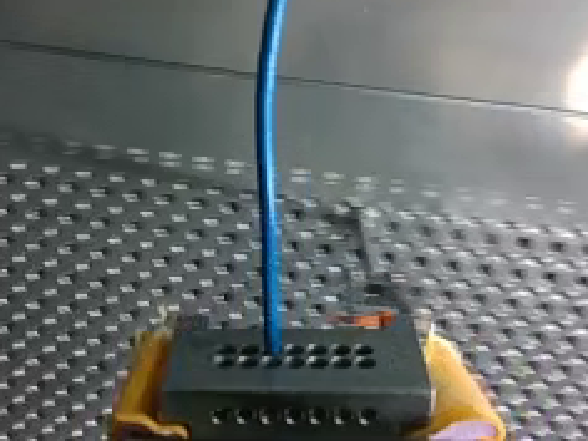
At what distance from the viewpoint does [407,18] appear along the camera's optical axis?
43.0 cm

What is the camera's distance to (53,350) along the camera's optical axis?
1.610 ft

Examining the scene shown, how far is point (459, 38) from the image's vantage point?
0.43 m

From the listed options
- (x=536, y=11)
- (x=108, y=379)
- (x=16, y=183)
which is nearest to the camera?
(x=536, y=11)

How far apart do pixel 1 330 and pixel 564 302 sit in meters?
0.36

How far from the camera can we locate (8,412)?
50.4 cm

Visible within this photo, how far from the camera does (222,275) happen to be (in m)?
0.47

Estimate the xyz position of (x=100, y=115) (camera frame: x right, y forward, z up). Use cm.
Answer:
(-11.5, 44.9, 6.2)

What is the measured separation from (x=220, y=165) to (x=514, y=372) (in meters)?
0.23

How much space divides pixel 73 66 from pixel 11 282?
0.475 ft

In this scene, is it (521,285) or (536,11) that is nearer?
(536,11)

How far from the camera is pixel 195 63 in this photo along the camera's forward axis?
439 mm

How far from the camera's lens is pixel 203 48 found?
437mm

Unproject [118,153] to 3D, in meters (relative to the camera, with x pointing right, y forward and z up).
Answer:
(-0.106, 0.455, 0.041)

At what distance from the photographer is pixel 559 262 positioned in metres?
0.46

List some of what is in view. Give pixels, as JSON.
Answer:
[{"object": "black connector", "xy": [297, 374]}, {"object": "blue cable", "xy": [270, 170]}]

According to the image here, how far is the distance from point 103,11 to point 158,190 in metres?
0.11

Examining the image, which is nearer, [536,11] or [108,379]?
[536,11]
